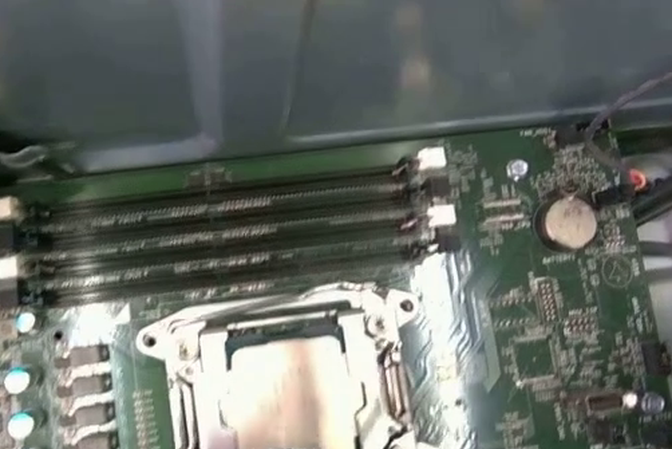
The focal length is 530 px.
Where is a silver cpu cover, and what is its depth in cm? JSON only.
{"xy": [287, 371], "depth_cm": 18.3}
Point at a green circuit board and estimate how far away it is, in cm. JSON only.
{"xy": [534, 358], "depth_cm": 19.7}
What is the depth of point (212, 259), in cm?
19.3
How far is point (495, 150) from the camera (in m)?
0.205
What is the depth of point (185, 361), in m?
0.185
